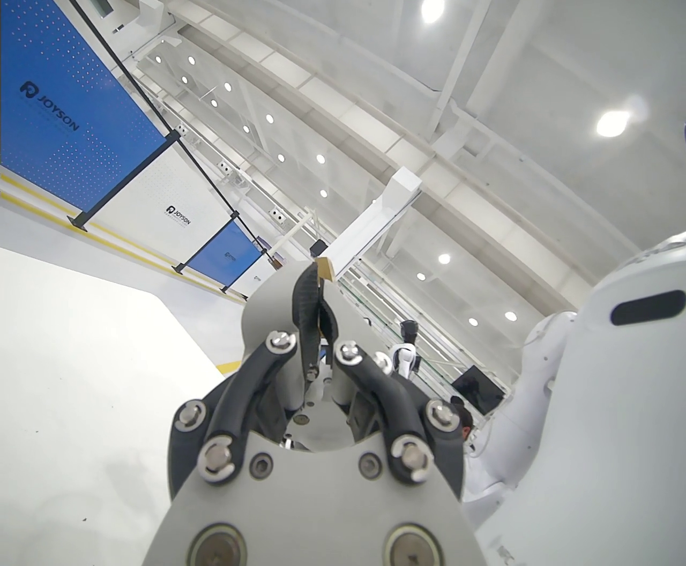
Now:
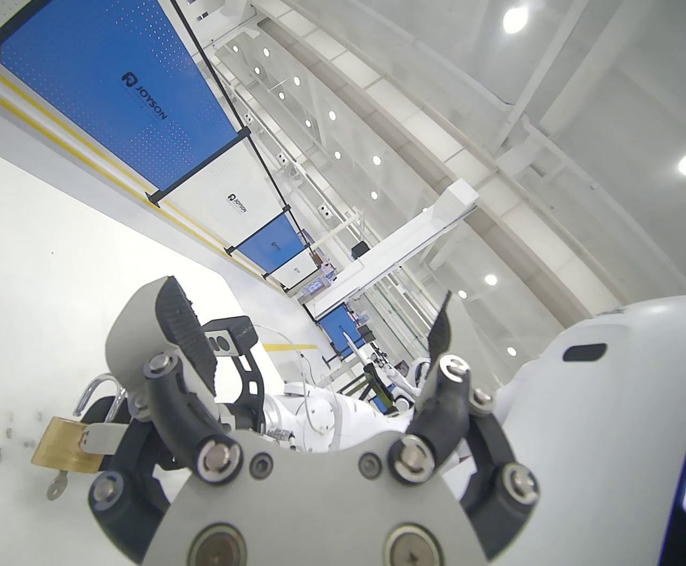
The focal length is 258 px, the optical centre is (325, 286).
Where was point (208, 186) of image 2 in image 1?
[141, 200]
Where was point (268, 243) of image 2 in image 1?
[221, 254]
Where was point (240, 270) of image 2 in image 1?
[195, 288]
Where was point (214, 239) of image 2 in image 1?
[158, 258]
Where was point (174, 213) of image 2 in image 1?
[105, 235]
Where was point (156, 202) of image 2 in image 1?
[82, 226]
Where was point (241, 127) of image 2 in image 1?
[169, 132]
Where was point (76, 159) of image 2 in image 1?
out of view
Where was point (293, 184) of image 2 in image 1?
[241, 192]
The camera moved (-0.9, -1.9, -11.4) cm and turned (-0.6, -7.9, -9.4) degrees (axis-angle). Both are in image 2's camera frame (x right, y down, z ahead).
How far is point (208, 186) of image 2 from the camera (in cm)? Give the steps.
In image 1: (141, 200)
Lens distortion: small
Without the rotation = (141, 200) rotated by (0.6, 7.9, 9.4) degrees = (204, 180)
Parallax in y = 180 − 186 = -6 px, too small to triangulate
Estimated depth ≈ 261.2 cm
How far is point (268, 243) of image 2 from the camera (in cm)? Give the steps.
In image 1: (221, 254)
Lens distortion: small
Without the rotation = (221, 254) rotated by (0.6, 7.9, 9.4) degrees = (267, 240)
Parallax in y = 240 − 243 = -3 px, too small to triangulate
Estimated depth ≈ 416.7 cm
